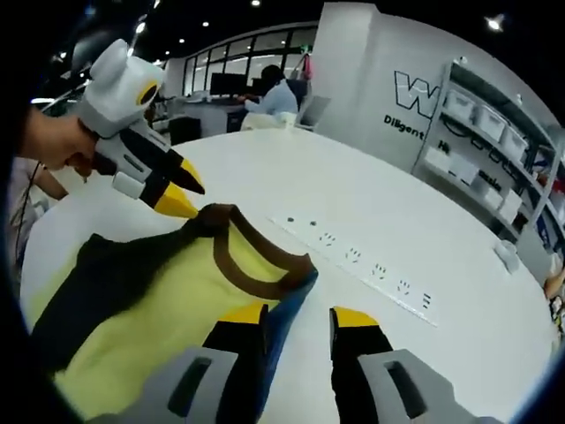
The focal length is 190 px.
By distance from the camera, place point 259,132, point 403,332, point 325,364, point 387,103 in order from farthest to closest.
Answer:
1. point 387,103
2. point 259,132
3. point 403,332
4. point 325,364

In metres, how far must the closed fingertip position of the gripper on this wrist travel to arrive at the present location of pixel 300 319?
0.050

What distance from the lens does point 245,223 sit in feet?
0.689

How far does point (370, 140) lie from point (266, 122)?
4.326 feet

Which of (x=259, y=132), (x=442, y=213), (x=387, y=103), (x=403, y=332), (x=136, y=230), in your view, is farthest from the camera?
(x=387, y=103)

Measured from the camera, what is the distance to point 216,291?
16.3 centimetres

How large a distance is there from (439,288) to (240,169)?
0.436 metres

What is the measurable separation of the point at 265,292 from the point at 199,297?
66 mm

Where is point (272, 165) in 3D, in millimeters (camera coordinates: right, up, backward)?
(-48, 130, -419)

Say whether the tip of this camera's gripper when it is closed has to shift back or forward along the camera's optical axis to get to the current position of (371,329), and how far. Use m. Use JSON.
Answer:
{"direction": "back", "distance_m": 0.053}

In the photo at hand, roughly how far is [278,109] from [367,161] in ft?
4.595

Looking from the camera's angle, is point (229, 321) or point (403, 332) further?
point (403, 332)

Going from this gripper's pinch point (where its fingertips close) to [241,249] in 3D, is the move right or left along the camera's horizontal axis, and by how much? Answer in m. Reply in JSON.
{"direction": "left", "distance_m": 0.070}

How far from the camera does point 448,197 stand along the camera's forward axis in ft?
5.254

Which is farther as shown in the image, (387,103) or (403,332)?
(387,103)

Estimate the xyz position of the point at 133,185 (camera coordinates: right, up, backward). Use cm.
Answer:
(-13.9, 3.2, -11.7)

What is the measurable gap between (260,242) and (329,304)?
0.335 feet

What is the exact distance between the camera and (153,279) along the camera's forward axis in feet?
0.498

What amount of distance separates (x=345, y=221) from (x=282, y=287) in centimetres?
16.7

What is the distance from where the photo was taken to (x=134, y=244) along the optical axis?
173 millimetres

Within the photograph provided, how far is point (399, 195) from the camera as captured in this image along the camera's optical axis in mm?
428

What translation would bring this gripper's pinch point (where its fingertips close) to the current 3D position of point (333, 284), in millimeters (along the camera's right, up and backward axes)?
(34, -16, -70)

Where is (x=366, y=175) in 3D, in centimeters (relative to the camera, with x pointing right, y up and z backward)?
(20.8, 13.0, -48.7)

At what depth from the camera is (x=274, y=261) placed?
7.80 inches

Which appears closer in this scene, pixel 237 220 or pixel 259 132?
pixel 237 220

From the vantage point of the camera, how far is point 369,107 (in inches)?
73.29

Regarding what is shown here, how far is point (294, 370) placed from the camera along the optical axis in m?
0.120
